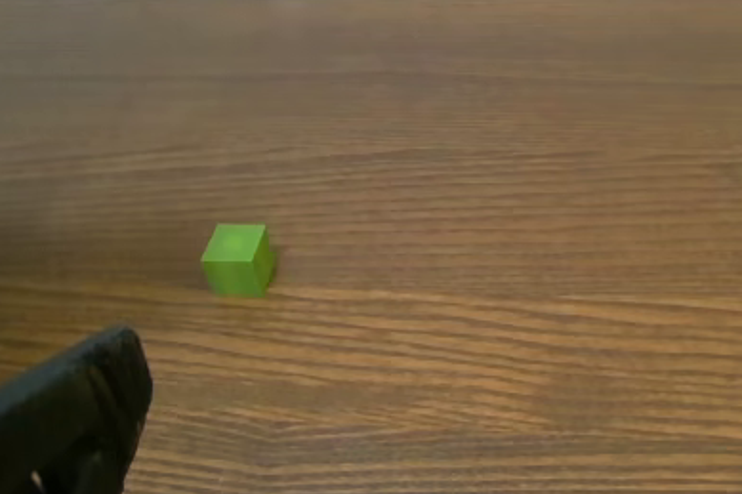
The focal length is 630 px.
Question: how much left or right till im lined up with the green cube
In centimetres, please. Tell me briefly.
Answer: Roughly 11.1 centimeters to the left for the green cube.

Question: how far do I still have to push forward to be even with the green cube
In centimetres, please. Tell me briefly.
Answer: Looks like 18.1 centimeters.

